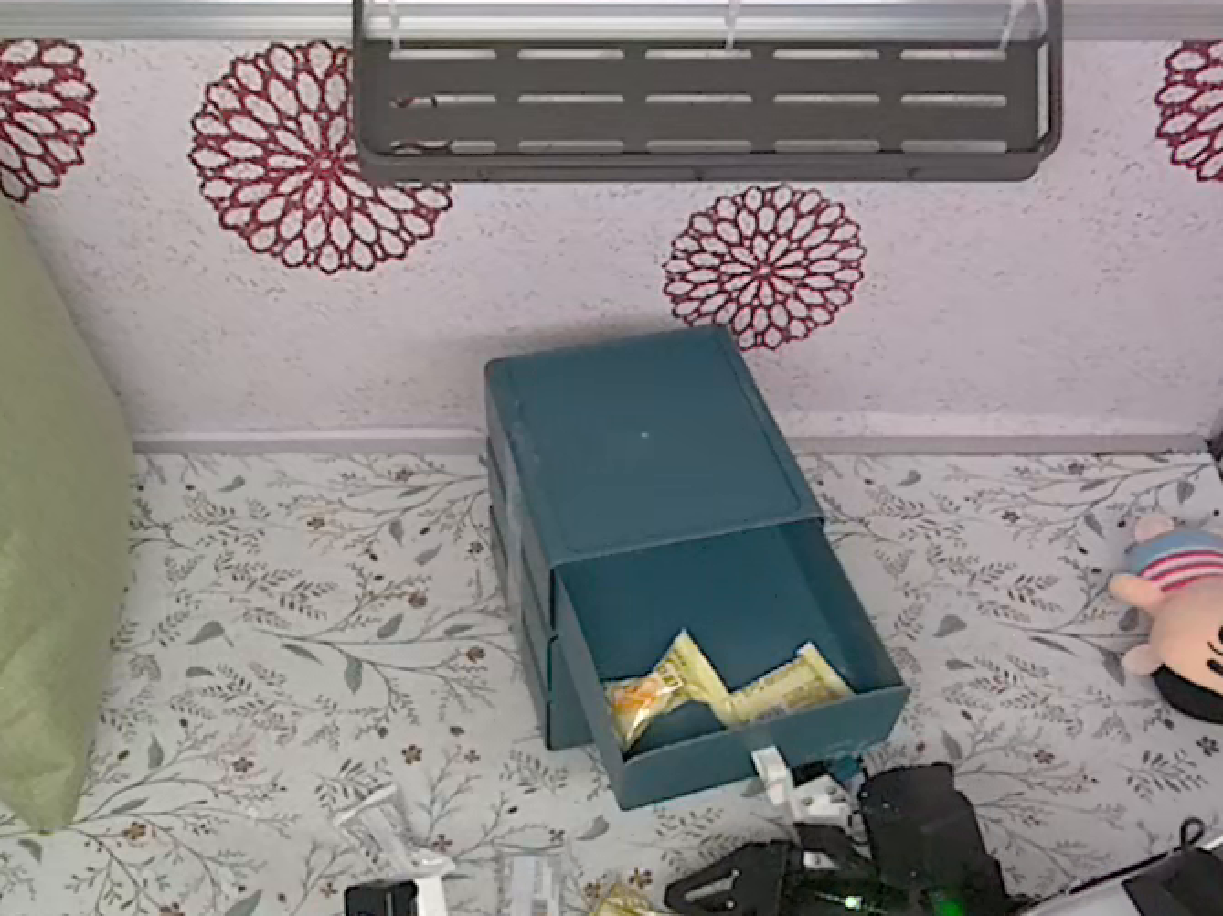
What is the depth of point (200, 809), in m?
1.010
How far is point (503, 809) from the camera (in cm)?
101.0
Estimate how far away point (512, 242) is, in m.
1.126
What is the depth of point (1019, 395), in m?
1.269
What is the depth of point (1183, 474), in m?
1.235
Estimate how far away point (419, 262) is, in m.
1.144
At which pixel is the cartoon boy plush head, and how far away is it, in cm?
(1220, 649), 100.1 cm
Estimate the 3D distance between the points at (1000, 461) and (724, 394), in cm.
39.8
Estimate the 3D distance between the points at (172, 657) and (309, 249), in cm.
35.4
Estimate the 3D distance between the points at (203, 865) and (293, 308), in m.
0.481
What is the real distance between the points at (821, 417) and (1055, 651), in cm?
31.6
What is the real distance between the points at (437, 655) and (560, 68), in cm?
45.6
